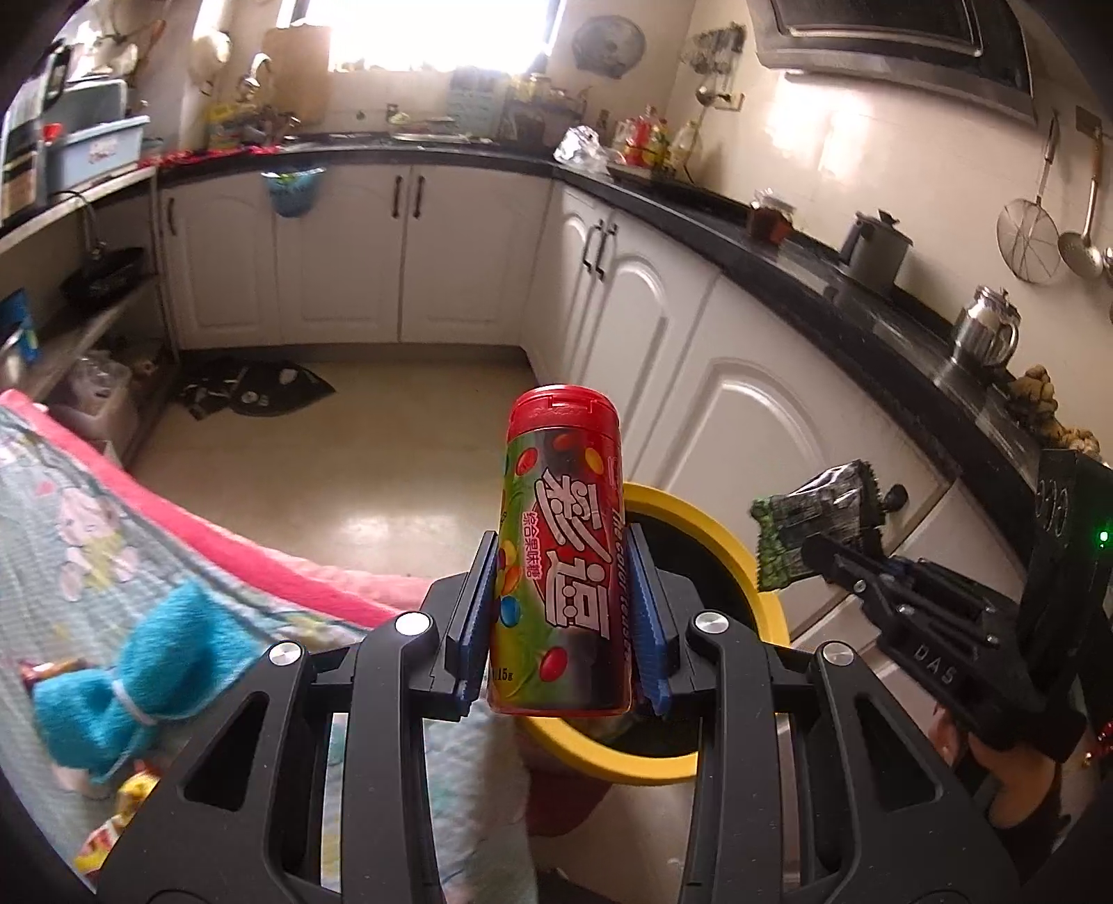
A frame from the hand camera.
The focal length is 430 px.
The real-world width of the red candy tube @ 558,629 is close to 31 millimeters.
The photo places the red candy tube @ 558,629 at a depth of 90 millimeters.
